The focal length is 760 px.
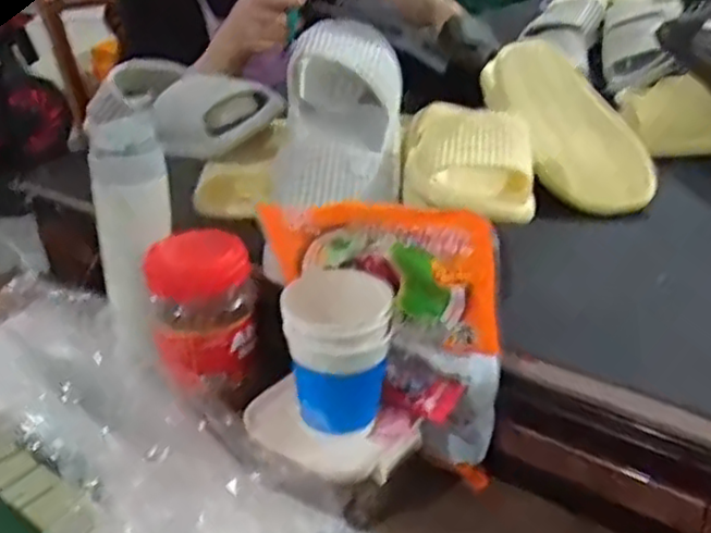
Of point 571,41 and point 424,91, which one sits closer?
point 424,91

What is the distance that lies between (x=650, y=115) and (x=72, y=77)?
1212mm

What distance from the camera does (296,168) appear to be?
683 mm

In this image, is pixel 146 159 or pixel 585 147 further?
pixel 585 147

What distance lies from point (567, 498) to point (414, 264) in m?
0.208

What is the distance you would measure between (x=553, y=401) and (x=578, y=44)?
2.503 ft

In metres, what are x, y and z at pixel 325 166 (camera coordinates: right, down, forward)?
(-0.027, -0.089, 0.679)

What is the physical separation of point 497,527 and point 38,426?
0.355m

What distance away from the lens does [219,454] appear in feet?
1.783

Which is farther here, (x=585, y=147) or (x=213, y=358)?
(x=585, y=147)

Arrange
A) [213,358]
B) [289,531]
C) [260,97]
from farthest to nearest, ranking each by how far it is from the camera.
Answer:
[260,97], [213,358], [289,531]

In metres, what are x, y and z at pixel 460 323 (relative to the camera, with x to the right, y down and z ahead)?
(0.071, 0.039, 0.517)

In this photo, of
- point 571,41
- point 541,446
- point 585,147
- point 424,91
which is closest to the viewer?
point 541,446

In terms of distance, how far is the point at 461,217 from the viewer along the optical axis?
0.466m

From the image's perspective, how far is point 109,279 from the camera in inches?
27.15

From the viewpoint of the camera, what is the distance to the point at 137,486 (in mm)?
532

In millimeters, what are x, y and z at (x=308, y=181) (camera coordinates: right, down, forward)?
(-42, -77, 684)

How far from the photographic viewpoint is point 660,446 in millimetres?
483

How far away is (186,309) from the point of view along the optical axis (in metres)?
0.648

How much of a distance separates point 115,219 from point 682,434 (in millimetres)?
480

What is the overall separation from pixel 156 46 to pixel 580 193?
0.925 m

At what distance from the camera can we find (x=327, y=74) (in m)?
0.740

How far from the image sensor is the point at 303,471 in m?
0.502
